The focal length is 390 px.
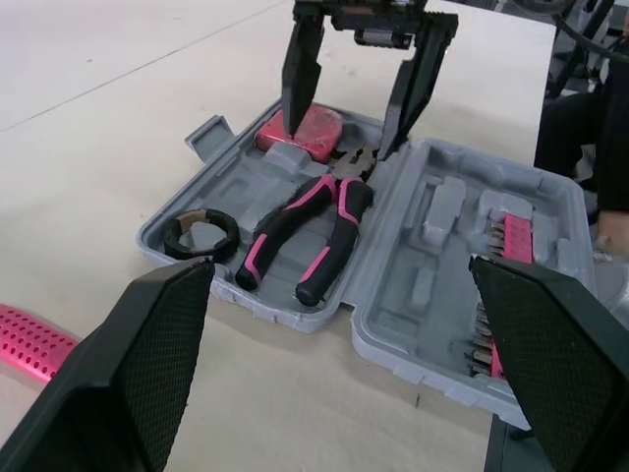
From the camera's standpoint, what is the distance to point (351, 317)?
0.191m

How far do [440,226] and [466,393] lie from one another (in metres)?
0.107

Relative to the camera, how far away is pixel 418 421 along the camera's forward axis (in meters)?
0.174

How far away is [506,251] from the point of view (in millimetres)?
231

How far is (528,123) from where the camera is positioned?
0.389 meters

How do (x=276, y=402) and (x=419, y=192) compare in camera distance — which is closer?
(x=276, y=402)

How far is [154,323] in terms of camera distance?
0.067 meters

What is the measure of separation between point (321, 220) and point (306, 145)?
74mm

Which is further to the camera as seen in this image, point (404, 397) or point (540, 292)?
point (404, 397)

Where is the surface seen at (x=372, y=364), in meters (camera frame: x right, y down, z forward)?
(0.032, 0.064, 0.192)

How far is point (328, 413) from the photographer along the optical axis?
175 mm

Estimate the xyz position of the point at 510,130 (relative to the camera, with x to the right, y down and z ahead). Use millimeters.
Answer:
(197, -103, 374)

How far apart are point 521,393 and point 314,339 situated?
12.8cm

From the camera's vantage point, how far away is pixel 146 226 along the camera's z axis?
22.2 centimetres

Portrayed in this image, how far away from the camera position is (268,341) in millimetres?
198

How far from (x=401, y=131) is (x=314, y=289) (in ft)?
0.350

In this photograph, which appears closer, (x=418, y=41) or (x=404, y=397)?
(x=404, y=397)

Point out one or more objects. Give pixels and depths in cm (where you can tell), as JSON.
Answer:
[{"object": "tape measure", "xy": [305, 129]}, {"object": "pliers", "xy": [343, 240], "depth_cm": 22.1}, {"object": "open tool case", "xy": [447, 206], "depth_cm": 25.8}]
